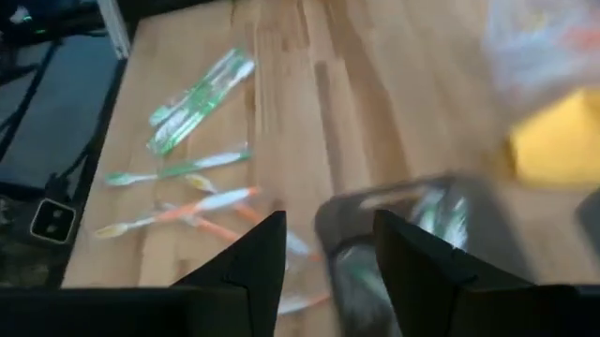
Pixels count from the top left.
How should I move, left or right, to get my gripper in line with the yellow cloth at (555, 139)?
=> right
How far ahead along the tool axis is the yellow cloth at (555, 139) from the TCP, in inches?
=> 7.5
